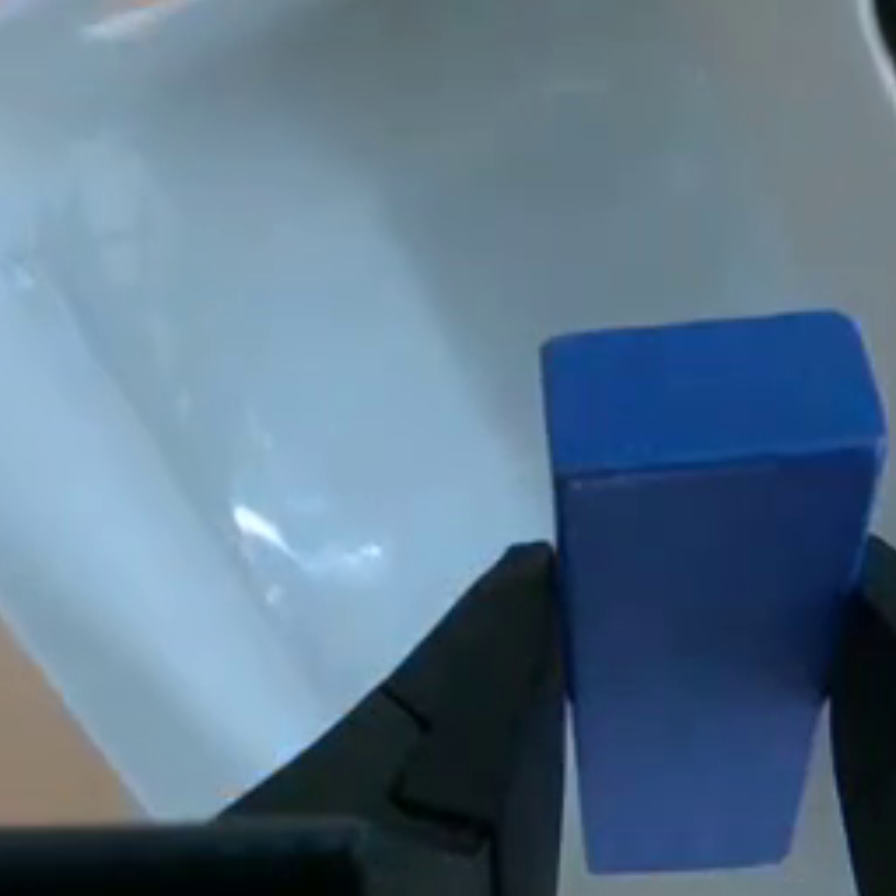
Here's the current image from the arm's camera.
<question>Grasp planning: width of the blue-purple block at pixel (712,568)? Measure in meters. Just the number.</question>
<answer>0.023</answer>
